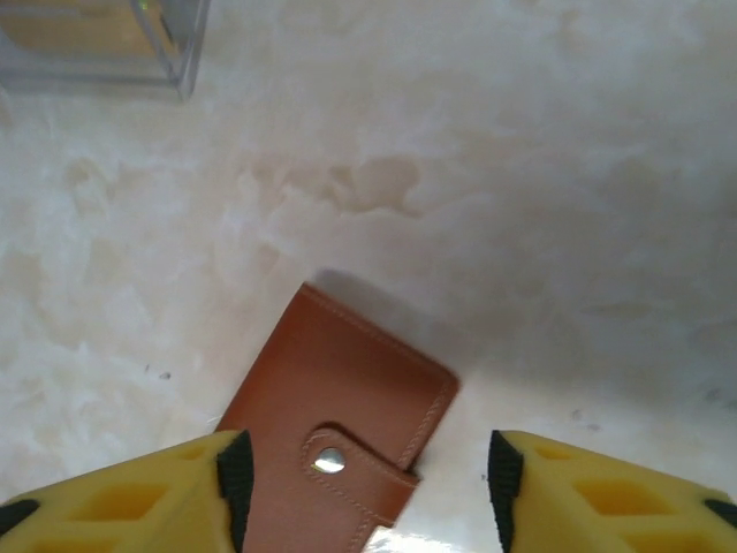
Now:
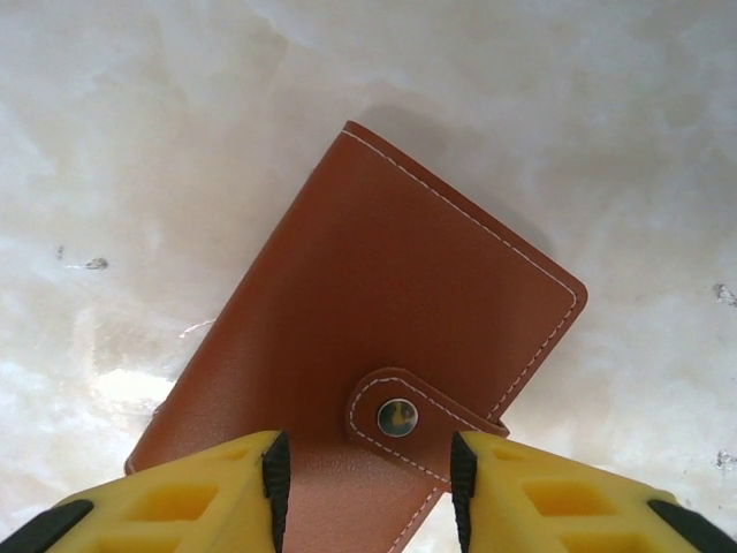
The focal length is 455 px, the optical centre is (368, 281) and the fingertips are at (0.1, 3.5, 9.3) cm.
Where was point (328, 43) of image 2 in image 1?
[301, 253]
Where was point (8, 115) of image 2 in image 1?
[133, 292]
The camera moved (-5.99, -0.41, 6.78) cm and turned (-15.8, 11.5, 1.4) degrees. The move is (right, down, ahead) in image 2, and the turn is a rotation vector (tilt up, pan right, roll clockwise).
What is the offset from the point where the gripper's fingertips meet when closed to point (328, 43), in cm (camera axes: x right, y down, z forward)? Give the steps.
Same point in image 1: (301, 253)
Lens distortion: small
Without the rotation = (301, 253) rotated by (15.8, -11.5, -1.4) degrees = (193, 119)
Shift in x = 193 - 328 = -135 px
Pixels from centre = 193 - 368 = -175 px
Depth = (focal length · move right - pixels from centre · move ahead) / shift = (455 · (-5.99) - (-175) · 6.78) / (-135) = (-2725.45 - (-1186.5)) / (-135) = -1538.95 / (-135) = 11.4 cm
Right of the camera = (x - centre x) · depth / focal length = (328 - 368) · 11.4 / 455 = -1.0 cm
Down from the camera = (y - centre y) · depth / focal length = (43 - 281) · 11.4 / 455 = -6.0 cm
Offset = (right, down, depth) - fingertips = (-1.0, -6.0, 11.4) - (0.1, 3.5, 9.3) = (-1.1, -9.5, 2.1) cm
Between the fingers? no
